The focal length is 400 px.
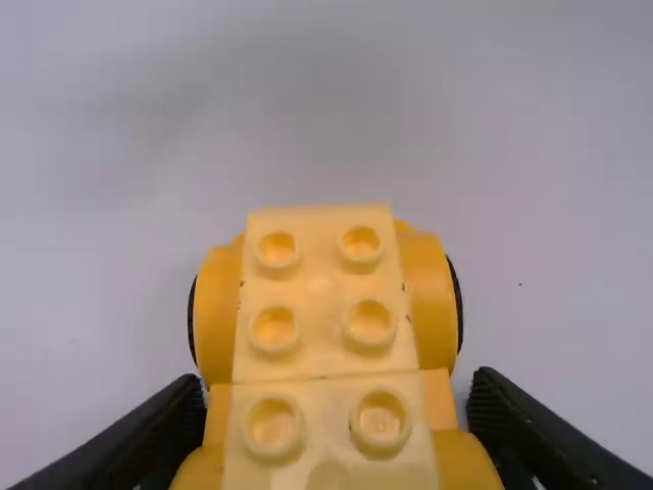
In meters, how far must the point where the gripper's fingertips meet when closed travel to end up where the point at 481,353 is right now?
0.043

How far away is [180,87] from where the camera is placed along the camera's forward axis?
0.186 meters

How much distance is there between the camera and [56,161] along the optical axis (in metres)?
0.159

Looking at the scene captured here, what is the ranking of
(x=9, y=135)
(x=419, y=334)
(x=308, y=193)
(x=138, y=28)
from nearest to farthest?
(x=419, y=334)
(x=308, y=193)
(x=9, y=135)
(x=138, y=28)

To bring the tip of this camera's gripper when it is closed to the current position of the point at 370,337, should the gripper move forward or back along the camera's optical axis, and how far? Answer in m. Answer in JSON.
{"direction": "back", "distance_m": 0.027}

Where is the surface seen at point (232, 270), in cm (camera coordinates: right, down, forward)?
(-2.2, 0.5, 8.6)

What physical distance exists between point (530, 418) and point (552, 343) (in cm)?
5.1

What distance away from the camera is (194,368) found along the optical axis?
0.109 m

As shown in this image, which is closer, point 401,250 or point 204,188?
point 401,250

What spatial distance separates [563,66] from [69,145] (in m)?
0.225

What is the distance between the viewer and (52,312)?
120 mm

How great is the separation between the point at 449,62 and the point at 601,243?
0.370 ft

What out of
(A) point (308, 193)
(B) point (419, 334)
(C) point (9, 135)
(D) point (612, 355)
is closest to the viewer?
(B) point (419, 334)

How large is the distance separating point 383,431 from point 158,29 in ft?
0.794

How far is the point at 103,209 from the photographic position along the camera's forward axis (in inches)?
5.64

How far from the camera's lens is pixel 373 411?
0.205ft

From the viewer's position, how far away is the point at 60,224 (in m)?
0.140

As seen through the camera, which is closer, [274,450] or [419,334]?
[274,450]

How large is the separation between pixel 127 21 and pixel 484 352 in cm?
25.2

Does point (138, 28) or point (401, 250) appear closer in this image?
point (401, 250)

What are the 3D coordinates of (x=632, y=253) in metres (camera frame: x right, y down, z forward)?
(0.095, 0.002, 0.126)

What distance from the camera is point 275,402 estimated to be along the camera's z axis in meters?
0.062

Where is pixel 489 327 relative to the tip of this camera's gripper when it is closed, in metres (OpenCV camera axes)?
(0.044, -0.012, 0.019)

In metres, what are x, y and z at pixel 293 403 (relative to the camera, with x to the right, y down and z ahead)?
(-0.006, 0.024, 0.061)

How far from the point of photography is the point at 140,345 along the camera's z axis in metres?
0.113

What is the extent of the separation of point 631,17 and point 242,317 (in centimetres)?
26.2

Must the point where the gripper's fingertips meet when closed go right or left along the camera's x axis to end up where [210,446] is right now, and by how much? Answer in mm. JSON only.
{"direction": "left", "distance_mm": 23}
